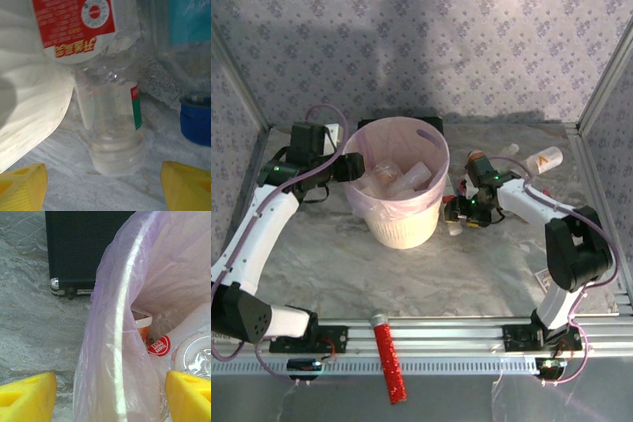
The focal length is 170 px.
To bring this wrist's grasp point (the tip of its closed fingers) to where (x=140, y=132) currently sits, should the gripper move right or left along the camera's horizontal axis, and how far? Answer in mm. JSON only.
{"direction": "right", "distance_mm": 24}

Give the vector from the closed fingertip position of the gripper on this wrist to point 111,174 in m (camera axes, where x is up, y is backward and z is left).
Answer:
(-0.010, -0.020, -0.005)

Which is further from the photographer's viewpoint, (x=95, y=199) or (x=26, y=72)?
(x=95, y=199)

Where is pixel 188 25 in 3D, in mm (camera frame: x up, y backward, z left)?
(36, -77, -37)

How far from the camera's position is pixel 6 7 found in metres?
0.09

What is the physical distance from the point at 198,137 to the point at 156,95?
1.91 inches

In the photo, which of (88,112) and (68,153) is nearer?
(88,112)

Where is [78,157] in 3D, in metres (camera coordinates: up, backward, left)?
(-0.056, -0.183, 0.029)

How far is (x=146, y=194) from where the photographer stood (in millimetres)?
163

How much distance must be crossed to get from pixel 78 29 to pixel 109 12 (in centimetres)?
1.6

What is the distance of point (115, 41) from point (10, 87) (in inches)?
2.38

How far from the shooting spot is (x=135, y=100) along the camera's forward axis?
0.344ft

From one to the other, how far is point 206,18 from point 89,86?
2.59 inches

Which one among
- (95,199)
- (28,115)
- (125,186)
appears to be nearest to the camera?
(28,115)

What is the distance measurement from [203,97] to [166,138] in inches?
2.38

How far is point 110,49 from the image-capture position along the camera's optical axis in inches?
3.31

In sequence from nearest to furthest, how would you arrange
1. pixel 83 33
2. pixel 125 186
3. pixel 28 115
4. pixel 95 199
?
pixel 83 33 → pixel 28 115 → pixel 125 186 → pixel 95 199

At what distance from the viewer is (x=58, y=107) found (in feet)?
0.48

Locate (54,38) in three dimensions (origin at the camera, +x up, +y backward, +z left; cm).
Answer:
(3.3, -8.5, 2.5)

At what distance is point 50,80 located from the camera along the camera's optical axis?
12.1 centimetres

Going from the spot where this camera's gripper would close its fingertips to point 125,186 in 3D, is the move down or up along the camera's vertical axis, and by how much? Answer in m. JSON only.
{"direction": "down", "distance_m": 0.045}

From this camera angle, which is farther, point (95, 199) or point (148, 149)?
point (95, 199)

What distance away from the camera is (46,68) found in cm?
11.4

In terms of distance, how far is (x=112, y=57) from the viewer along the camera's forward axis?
3.52 inches

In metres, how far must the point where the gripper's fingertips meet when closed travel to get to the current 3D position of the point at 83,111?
0.04

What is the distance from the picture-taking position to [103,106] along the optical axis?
108mm

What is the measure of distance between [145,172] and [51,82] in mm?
113
